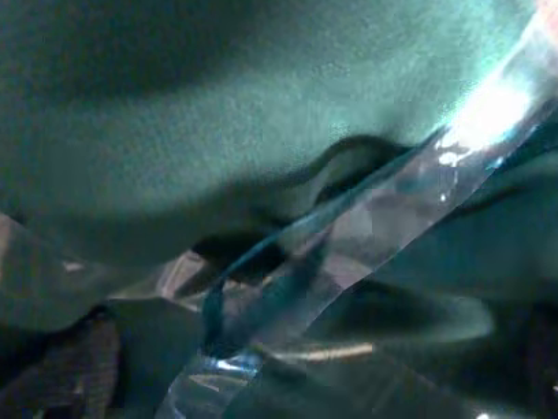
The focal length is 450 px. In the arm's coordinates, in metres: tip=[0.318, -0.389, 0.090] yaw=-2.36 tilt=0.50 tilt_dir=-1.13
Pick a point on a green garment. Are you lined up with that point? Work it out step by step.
Green garment: at (167, 132)
Going straight down, the gripper lands at: (304, 330)
Gap right in the picture ≈ -0.027 m
Gap up in the picture ≈ 0.041 m
Picture right, in the arm's axes = (cos(yaw), sin(yaw)) = (cos(-2.36), sin(-2.36)) = (-0.710, -0.704)
Picture up, in the arm's axes = (-sin(yaw), cos(yaw)) = (0.704, -0.710)
Move = gap right * picture right + gap up * picture up = -0.027 * (-0.710, -0.704) + 0.041 * (0.704, -0.710) = (0.048, -0.010) m
Goal = tip + move = (0.318, -0.389) + (0.048, -0.010) = (0.366, -0.399) m
Length of the move = sqrt(0.048^2 + (-0.010)^2) = 0.049 m
Lined up (within 0.02 m)? 0.049 >= 0.02, so no
